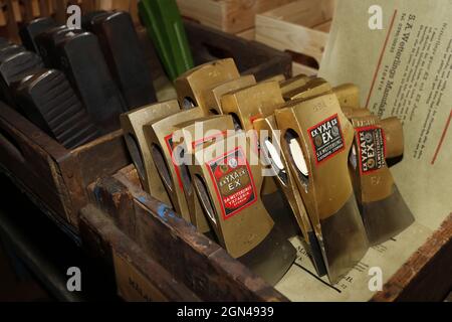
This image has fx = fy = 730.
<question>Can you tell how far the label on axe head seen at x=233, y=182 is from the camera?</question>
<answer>approx. 641 mm</answer>
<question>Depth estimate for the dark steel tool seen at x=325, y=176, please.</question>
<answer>approx. 665 mm</answer>
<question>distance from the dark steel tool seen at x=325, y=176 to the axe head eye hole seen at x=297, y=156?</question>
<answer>approx. 31 mm</answer>
